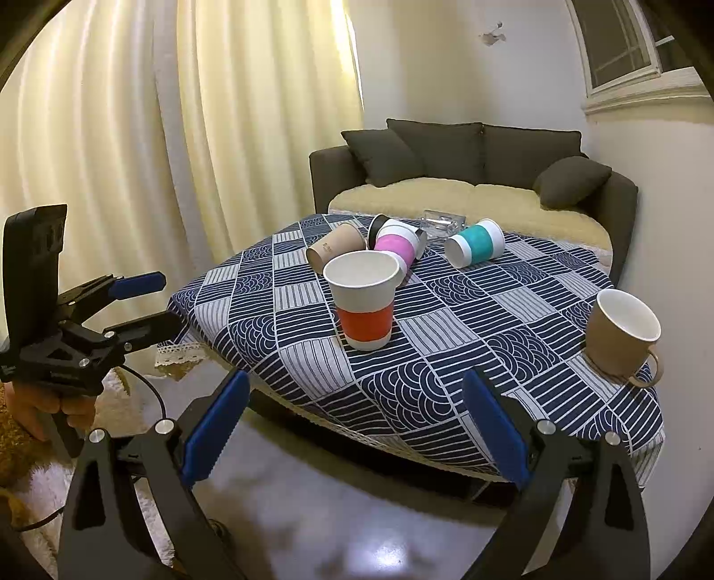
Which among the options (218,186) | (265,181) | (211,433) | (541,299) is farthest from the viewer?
(265,181)

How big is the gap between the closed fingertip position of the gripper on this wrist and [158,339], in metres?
0.122

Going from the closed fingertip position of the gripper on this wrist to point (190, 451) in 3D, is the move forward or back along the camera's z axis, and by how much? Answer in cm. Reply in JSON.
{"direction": "back", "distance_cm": 6.8}

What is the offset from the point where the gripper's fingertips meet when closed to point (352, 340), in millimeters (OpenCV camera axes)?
(-3, 12, 164)

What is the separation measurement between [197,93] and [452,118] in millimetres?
1280

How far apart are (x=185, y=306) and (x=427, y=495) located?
24.28 inches

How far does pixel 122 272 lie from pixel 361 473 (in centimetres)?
91.8

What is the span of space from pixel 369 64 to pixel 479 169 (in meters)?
0.989

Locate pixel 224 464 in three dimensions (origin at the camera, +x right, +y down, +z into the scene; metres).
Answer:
(-0.331, 0.430, 0.539)

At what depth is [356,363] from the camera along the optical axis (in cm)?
28.1

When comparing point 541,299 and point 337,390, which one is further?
point 541,299

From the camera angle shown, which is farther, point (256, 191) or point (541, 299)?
point (256, 191)

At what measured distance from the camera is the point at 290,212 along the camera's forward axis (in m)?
1.302

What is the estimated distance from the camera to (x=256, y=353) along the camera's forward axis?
1.083 ft

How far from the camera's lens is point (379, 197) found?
102.3 centimetres

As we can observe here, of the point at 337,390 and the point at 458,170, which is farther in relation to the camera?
the point at 458,170

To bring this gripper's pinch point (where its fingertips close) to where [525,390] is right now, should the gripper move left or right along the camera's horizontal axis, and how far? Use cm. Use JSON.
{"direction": "right", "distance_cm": 16.4}

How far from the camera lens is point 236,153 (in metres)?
0.946

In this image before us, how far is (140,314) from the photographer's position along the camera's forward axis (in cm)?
72.4

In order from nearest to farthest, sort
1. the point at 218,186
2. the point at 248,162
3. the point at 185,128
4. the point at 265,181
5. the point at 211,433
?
the point at 211,433, the point at 185,128, the point at 218,186, the point at 248,162, the point at 265,181

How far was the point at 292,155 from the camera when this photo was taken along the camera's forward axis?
1.209 m

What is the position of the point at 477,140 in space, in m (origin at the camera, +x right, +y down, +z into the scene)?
(0.625, -0.788, 1.127)

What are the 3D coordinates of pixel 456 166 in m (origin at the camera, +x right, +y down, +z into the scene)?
(0.521, -0.657, 1.214)

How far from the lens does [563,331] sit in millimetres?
271

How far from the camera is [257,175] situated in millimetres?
1072

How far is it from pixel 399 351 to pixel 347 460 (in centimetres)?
41.9

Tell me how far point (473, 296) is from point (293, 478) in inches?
21.43
